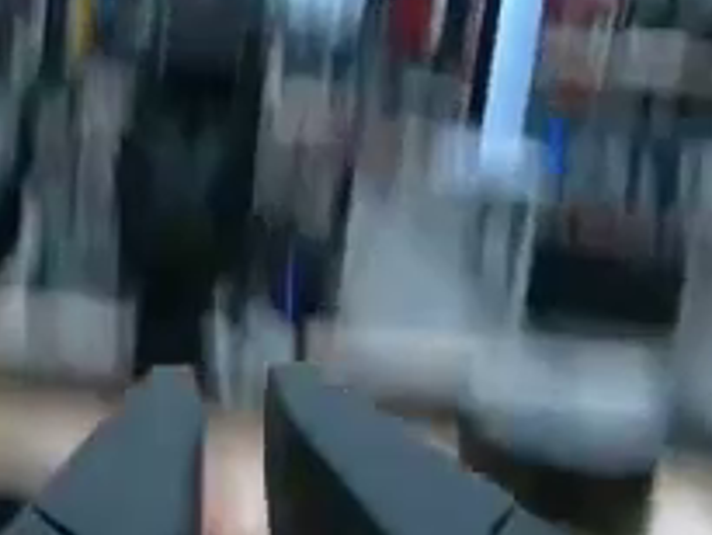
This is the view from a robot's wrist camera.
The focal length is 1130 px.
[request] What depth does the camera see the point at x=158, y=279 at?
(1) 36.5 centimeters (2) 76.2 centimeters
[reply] (2)
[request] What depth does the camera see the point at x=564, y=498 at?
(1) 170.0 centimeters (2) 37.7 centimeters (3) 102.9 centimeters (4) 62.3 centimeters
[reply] (4)
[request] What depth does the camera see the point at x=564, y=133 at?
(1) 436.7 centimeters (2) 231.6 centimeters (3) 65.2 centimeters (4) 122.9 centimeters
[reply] (1)
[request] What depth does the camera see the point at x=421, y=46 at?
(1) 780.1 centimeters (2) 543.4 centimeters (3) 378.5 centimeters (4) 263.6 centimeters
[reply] (3)
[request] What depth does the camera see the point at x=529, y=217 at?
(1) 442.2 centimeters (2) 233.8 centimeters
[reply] (1)
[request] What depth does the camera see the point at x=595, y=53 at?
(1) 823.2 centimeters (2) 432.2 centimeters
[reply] (2)
